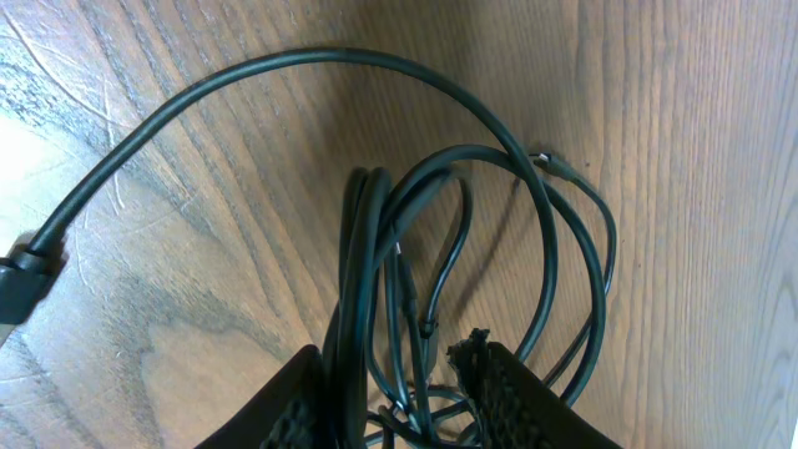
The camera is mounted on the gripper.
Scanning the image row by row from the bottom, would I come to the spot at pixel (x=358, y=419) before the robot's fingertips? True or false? True
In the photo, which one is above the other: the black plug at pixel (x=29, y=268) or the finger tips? The black plug at pixel (x=29, y=268)
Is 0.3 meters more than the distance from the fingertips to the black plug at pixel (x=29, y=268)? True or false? True
